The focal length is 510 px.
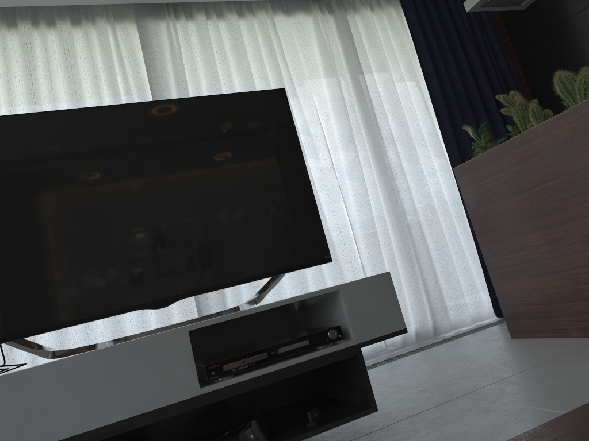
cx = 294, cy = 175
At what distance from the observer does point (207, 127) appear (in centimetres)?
185

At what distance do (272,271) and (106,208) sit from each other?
1.94 ft

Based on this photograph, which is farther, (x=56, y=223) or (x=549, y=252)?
(x=549, y=252)

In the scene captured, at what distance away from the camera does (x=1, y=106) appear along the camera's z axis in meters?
2.97

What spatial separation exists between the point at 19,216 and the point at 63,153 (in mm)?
239

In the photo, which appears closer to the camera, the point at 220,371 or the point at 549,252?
the point at 220,371

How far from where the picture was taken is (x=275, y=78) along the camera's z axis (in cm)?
356

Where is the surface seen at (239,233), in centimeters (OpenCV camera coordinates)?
(-19, 20, 177)

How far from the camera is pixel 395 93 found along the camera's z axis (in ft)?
12.5

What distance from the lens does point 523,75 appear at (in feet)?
13.9

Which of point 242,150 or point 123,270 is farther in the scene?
point 242,150

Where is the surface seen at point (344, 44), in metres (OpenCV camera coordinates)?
(0.38, -1.00, 3.87)

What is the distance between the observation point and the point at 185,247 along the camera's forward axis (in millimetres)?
1697

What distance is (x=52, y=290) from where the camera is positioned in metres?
1.53

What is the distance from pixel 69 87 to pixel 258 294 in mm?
1979

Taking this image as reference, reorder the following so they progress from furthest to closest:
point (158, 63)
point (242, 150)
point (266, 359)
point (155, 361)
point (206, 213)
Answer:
point (158, 63) → point (242, 150) → point (206, 213) → point (266, 359) → point (155, 361)

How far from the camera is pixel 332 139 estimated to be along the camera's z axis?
355cm

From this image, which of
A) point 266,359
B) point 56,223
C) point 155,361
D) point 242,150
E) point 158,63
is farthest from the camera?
point 158,63

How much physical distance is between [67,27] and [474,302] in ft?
10.7

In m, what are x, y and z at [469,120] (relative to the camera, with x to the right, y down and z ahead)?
(1.36, -0.42, 3.95)

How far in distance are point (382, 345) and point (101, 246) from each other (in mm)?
2168

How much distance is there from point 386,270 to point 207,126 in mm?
1943

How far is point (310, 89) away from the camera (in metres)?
3.64
